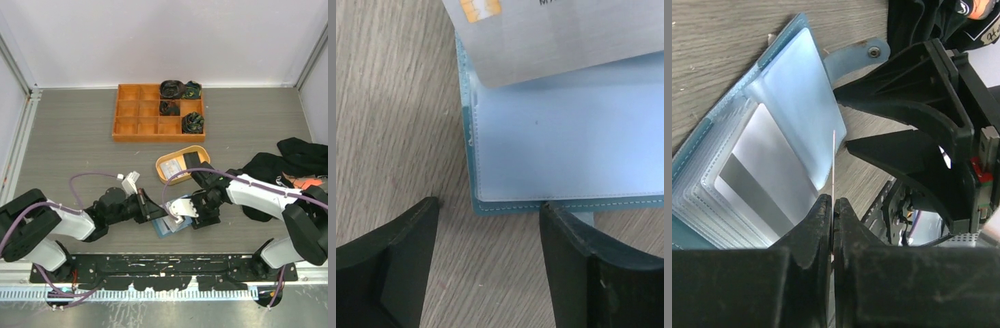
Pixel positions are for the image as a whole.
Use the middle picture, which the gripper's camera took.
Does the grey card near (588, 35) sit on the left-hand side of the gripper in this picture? No.
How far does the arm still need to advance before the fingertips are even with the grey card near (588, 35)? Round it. ~2 cm.
